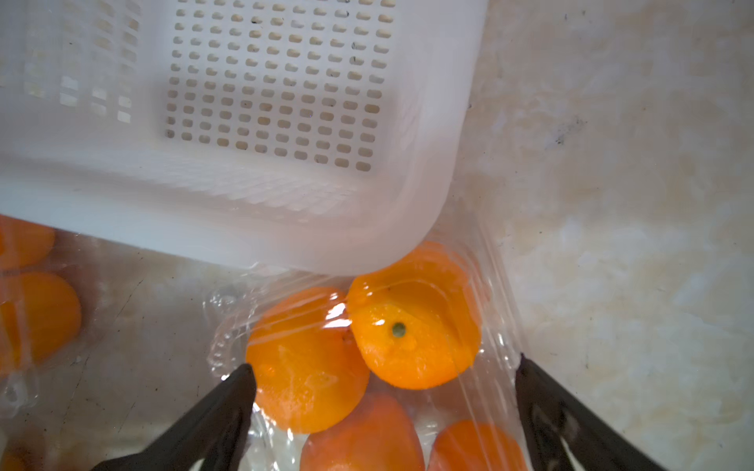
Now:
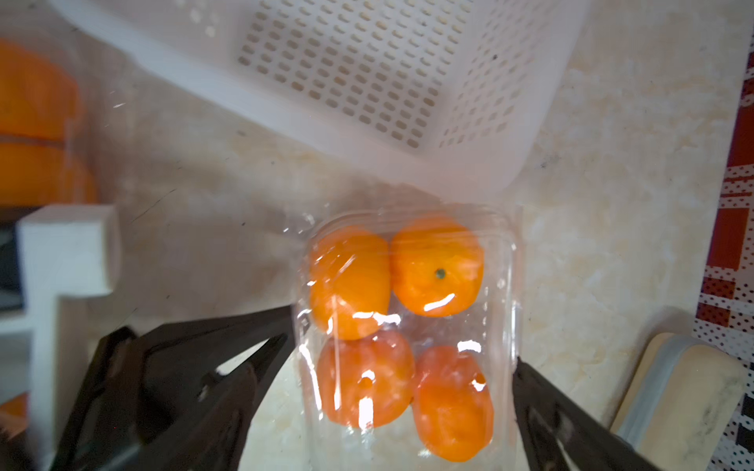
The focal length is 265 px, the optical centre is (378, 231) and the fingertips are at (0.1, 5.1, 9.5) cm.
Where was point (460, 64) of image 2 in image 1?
[401, 47]
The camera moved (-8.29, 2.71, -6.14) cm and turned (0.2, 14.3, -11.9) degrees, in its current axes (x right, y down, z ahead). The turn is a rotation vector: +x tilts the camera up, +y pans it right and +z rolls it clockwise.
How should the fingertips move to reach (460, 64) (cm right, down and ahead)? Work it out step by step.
Same point in image 1: (401, 47)
Lens distortion: small
Corrected for the turn = (401, 47) rotated by (-0.2, -14.3, 11.9) degrees = (372, 52)
Shift in x = 372 - 460 = -88 px
Pixels from centre = 372 - 378 = -6 px
Depth = (focal length * move right - pixels from centre * move ahead) / shift = (265 * (-8.29) - (-6) * (-6.14)) / (-88) = (-2196.85 - 36.84) / (-88) = -2233.69 / (-88) = 25.4 cm
Right of the camera ≈ 7.8 cm
Down from the camera ≈ -14.9 cm
From the fingertips = (right, down, depth) - fingertips = (7.8, -14.9, 25.4) - (0.1, 5.1, 9.5) = (7.7, -20.0, 15.9) cm
Between the fingers? no
